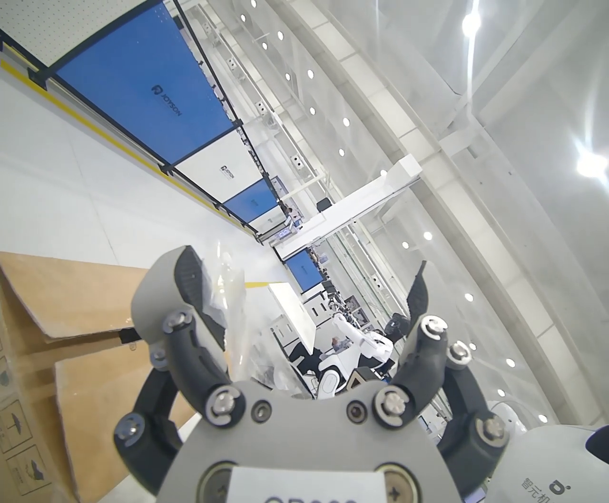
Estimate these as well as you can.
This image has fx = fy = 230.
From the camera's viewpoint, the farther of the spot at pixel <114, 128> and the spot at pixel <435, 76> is the spot at pixel <435, 76>.
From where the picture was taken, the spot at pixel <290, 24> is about 28.1 feet away.
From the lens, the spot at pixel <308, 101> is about 35.3 feet away.
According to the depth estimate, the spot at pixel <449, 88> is 22.9 feet from the camera.
